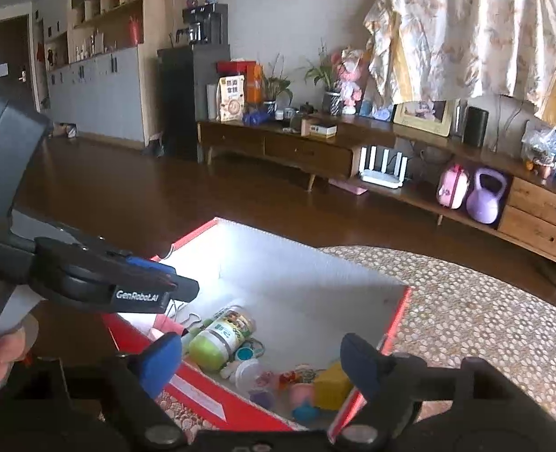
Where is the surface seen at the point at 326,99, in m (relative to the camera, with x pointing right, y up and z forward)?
(0.282, 0.737, 1.822)

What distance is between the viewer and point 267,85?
7.283ft

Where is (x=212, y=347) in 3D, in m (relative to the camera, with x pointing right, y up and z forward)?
(-0.072, -0.133, 0.345)

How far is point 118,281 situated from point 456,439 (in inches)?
5.98

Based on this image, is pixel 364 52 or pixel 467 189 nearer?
pixel 467 189

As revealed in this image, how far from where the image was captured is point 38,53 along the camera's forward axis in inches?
145.54

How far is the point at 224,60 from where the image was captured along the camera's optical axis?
2.269 metres

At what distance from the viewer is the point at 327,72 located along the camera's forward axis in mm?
1861

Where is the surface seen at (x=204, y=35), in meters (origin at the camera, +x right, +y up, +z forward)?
(-0.521, 1.439, 2.158)

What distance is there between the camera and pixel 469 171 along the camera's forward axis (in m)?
1.499

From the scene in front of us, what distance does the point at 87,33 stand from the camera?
311.8 cm

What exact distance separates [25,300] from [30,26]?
5.952 metres

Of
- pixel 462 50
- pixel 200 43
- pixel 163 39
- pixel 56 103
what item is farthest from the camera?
pixel 56 103

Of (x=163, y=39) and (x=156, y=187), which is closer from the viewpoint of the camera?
(x=156, y=187)

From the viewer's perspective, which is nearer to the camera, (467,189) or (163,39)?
(467,189)

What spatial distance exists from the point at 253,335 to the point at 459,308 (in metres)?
0.330

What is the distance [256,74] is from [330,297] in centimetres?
212.8

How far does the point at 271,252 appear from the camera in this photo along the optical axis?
0.441 meters

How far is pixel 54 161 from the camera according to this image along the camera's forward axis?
283.6 cm

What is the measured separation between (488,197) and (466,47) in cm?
77.6

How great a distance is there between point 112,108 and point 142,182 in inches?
51.91

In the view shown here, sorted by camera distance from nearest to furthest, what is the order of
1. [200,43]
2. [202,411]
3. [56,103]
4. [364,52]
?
[202,411] → [364,52] → [200,43] → [56,103]

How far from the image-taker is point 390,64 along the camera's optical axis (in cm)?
161.3
